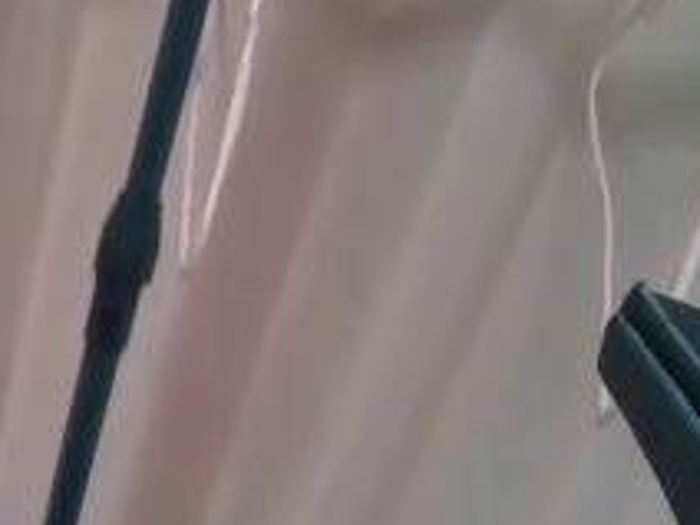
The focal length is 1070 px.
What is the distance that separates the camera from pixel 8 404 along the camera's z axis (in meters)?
0.92

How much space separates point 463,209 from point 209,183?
0.660 ft

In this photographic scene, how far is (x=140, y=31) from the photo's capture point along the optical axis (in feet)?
2.52

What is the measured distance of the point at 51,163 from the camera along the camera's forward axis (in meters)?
0.81

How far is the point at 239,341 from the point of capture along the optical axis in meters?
0.92

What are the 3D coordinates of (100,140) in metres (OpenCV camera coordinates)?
(-0.190, -0.093, 0.805)

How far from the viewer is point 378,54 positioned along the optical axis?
2.635 ft

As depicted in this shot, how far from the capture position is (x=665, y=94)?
0.85 meters

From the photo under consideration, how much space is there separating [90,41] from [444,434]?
1.561ft

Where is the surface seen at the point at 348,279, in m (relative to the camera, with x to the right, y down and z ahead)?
(-0.005, 0.014, 0.901)

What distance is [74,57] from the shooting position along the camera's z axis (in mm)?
773

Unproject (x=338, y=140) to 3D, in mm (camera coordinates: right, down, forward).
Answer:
(-13, -91, 833)

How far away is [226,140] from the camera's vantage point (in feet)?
2.67

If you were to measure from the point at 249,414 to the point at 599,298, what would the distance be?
0.31 metres

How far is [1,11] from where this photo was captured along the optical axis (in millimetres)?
756
